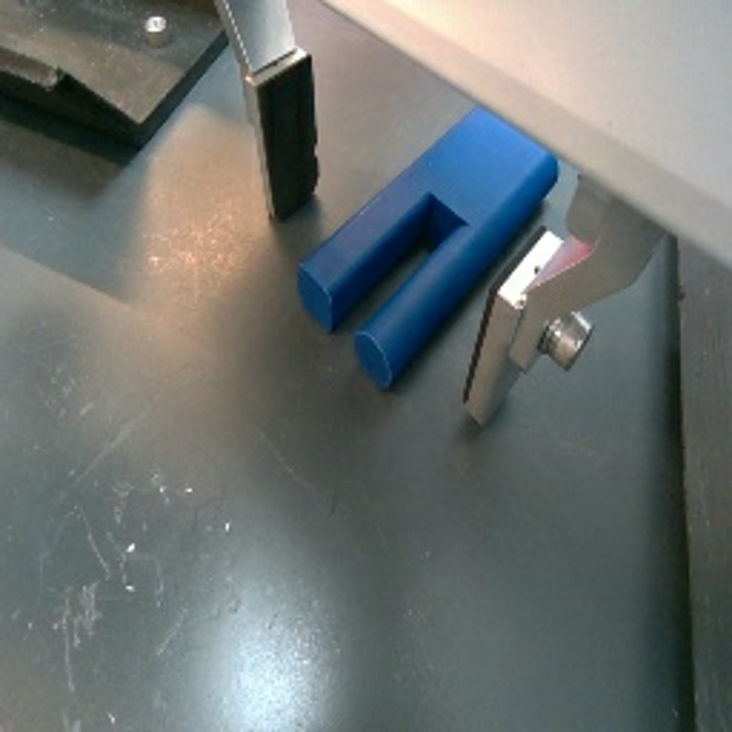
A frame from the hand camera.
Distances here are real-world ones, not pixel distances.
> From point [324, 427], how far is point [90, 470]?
Roughly 65 millimeters
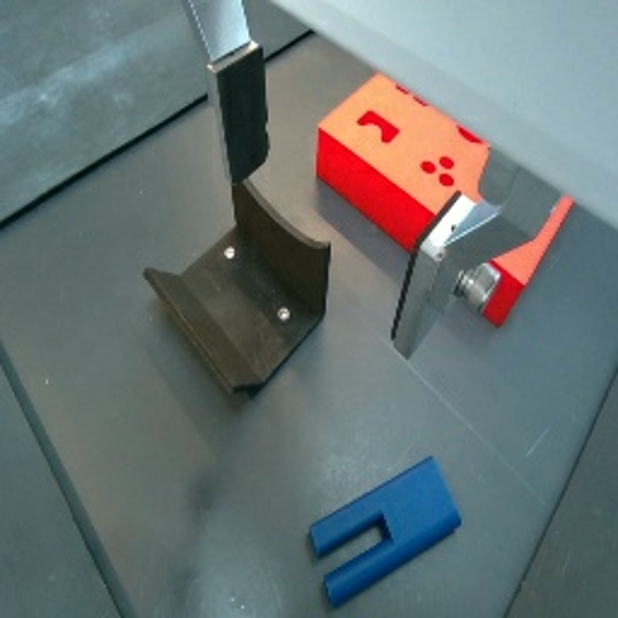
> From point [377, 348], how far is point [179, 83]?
Roughly 353 millimeters
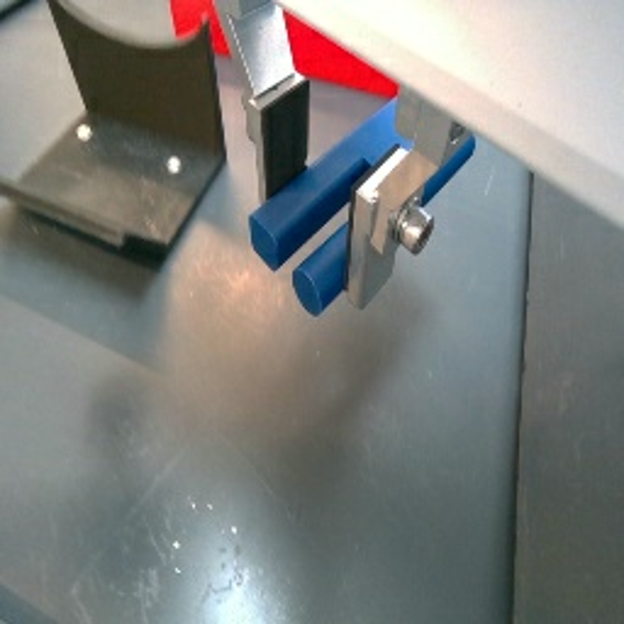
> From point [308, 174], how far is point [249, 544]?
Roughly 118 millimeters
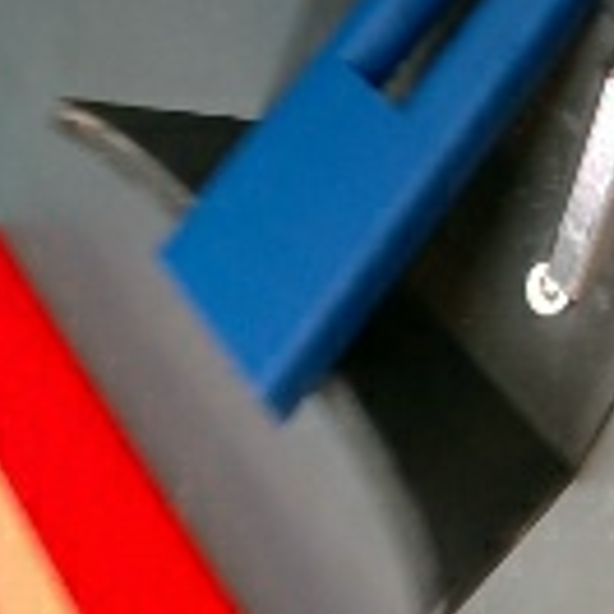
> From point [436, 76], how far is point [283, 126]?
Roughly 33 millimeters
